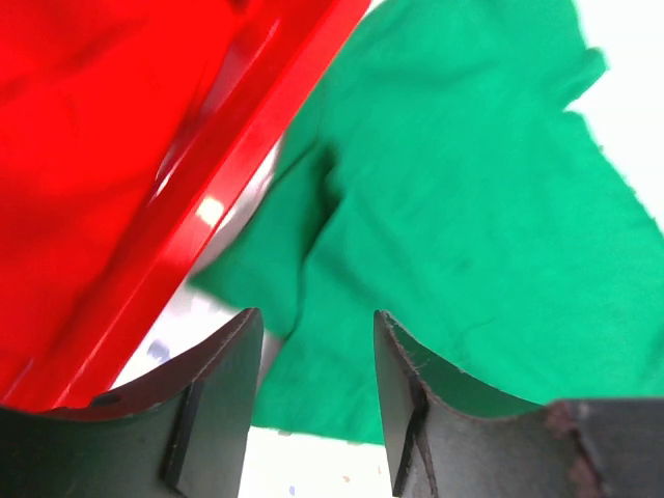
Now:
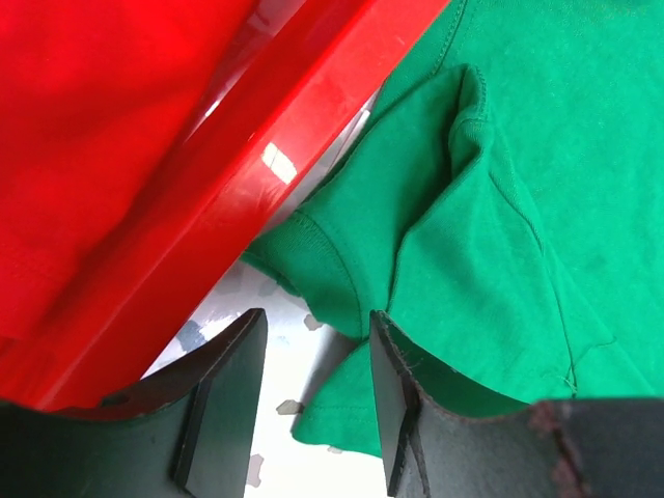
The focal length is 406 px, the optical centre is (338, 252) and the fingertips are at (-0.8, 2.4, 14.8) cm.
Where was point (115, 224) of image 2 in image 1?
[100, 270]
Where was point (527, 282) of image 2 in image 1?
[406, 284]
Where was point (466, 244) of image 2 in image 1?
[353, 260]
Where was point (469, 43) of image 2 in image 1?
[332, 125]
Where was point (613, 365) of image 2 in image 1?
[492, 341]
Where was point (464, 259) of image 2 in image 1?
[354, 271]
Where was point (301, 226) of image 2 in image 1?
[233, 258]
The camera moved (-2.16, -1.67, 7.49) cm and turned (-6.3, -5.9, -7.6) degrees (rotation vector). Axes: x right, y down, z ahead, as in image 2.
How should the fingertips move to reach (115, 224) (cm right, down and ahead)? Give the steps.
Match in image 1: (100, 270)
Lens distortion: small
Corrected for the turn = (100, 270) rotated by (6.3, 5.9, 7.6) degrees = (155, 198)
Disparity in x = 155 − 115 = 40 px
Pixels from centre = 155 − 338 = -183 px
Depth = (focal length × move right − pixels from centre × move ahead) ÷ disparity = (406 × (-2.16) − (-183) × 7.49) ÷ 40 = (-876.96 − (-1370.67)) ÷ 40 = 493.71 ÷ 40 = 12.3 cm
Right of the camera = (x − centre x) × depth ÷ focal length = (115 − 338) × 12.3 ÷ 406 = -6.8 cm
Down from the camera = (y − centre y) × depth ÷ focal length = (224 − 252) × 12.3 ÷ 406 = -0.8 cm
From the fingertips = (right, down, depth) − fingertips = (-6.8, -0.8, 12.3) − (-0.8, 2.4, 14.8) = (-6.0, -3.2, -2.5) cm
Between the fingers? no
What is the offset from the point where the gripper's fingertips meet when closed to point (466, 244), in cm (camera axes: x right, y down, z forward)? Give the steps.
Match in image 1: (353, 260)
Lens distortion: small
Corrected for the turn = (353, 260) rotated by (6.3, 5.9, 7.6) degrees = (397, 220)
Disparity in x = 397 − 466 = -69 px
Pixels from centre = 397 − 338 = 59 px
Depth = (focal length × move right − pixels from centre × move ahead) ÷ disparity = (406 × (-2.16) − 59 × 7.49) ÷ (-69) = (-876.96 − 441.91) ÷ (-69) = -1318.87 ÷ (-69) = 19.1 cm
Right of the camera = (x − centre x) × depth ÷ focal length = (466 − 338) × 19.1 ÷ 406 = 6.0 cm
Down from the camera = (y − centre y) × depth ÷ focal length = (244 − 252) × 19.1 ÷ 406 = -0.4 cm
From the fingertips = (right, down, depth) − fingertips = (6.0, -0.4, 19.1) − (-0.8, 2.4, 14.8) = (6.8, -2.8, 4.3) cm
Between the fingers? no
